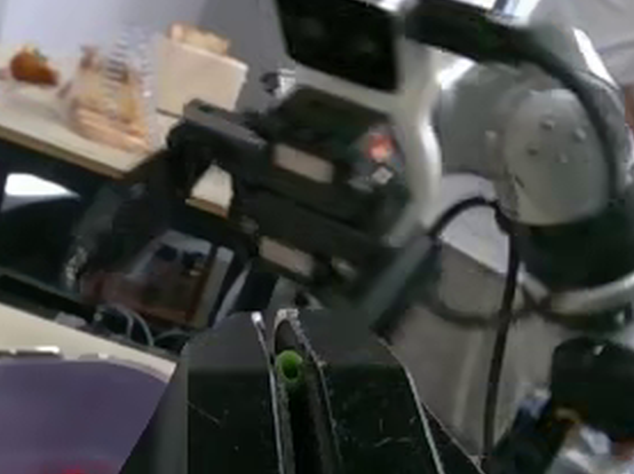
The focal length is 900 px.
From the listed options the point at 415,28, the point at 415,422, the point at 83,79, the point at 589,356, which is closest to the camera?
the point at 415,422

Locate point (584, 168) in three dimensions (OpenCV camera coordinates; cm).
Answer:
(10.3, -2.6, 36.8)

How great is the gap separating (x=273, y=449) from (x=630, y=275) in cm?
36.8

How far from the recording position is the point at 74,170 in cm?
117.1

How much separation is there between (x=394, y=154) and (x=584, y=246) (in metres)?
0.133

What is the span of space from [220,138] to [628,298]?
206mm

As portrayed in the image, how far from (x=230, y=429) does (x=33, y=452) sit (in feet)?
1.335

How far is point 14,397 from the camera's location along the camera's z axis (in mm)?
431

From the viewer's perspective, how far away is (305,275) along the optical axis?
1.031 ft

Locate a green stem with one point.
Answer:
(291, 367)

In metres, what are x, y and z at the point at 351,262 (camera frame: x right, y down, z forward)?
(0.011, 0.009, 0.304)

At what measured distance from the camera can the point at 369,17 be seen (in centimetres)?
26.4

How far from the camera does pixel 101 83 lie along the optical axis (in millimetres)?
1378

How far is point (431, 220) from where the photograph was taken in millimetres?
309

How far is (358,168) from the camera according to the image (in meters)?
0.297

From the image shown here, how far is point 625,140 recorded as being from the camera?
35.4 centimetres

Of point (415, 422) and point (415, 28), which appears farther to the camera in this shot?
point (415, 28)
